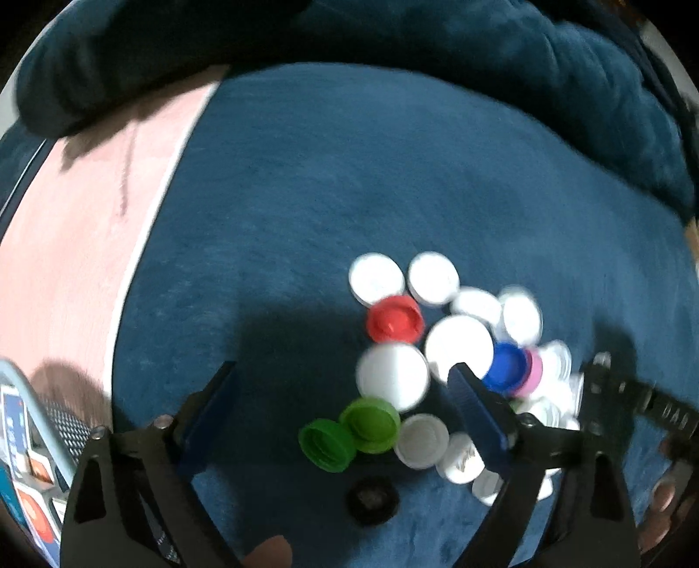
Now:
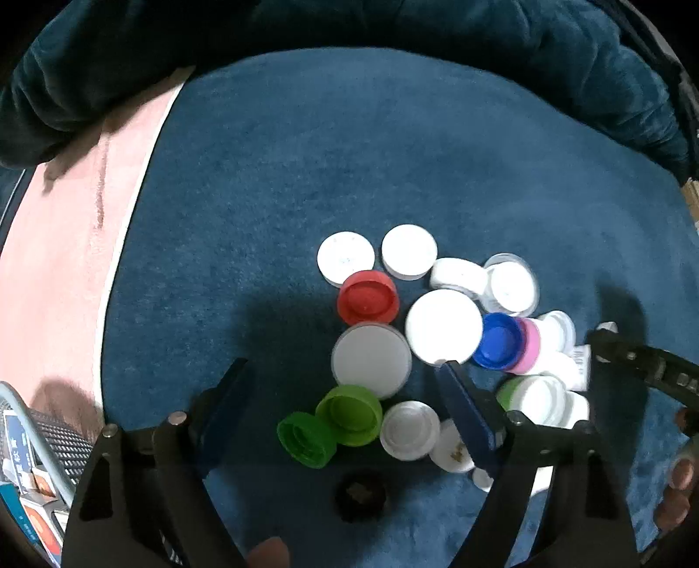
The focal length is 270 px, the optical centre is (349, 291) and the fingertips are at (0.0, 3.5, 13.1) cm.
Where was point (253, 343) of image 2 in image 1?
[279, 350]
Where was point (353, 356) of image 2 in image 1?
[377, 371]
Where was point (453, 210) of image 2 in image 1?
[473, 242]
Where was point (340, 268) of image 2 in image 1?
[371, 289]
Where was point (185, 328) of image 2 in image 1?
[209, 329]
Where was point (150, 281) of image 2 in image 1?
[175, 277]
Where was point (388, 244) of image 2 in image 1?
[414, 269]
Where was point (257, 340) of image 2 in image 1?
[284, 347]
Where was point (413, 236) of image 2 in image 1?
[437, 264]
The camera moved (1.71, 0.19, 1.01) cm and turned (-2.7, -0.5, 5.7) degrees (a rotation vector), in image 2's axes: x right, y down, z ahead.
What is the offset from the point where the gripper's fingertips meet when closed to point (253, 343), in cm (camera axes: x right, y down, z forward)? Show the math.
Match in image 1: (279, 350)
Lens distortion: too large to triangulate
Estimated depth ≈ 13.7 cm
Right of the camera ≈ -5.2 cm
Down from the camera ≈ 2.8 cm
From the fingertips = (right, down, depth) - fingertips = (-5.2, 2.8, 13.7) - (0.0, 3.5, 13.1) = (-5.2, -0.7, 0.6) cm
Between the fingers? no
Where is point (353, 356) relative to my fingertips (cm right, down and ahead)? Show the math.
Match in image 1: (377, 371)
Lens distortion: small
Corrected for the turn = (377, 371) rotated by (2.7, 0.5, -5.7) degrees = (386, 354)
Shift in x = 386 - 353 = 33 px
Pixels from centre = 386 - 349 = 37 px
Depth = (focal length · move right - pixels from centre · move ahead) / shift = (270 · 1.71 - 37 · 1.01) / 33 = (461.7 - 37.37) / 33 = 424.33 / 33 = 12.9 cm
Right of the camera = (x - centre x) · depth / focal length = (353 - 349) · 12.9 / 270 = 0.2 cm
Down from the camera = (y - centre y) · depth / focal length = (356 - 291) · 12.9 / 270 = 3.1 cm
From the fingertips = (right, down, depth) - fingertips = (0.2, 3.1, 12.9) - (0.0, 3.5, 13.1) = (0.2, -0.4, -0.2) cm
Between the fingers? yes
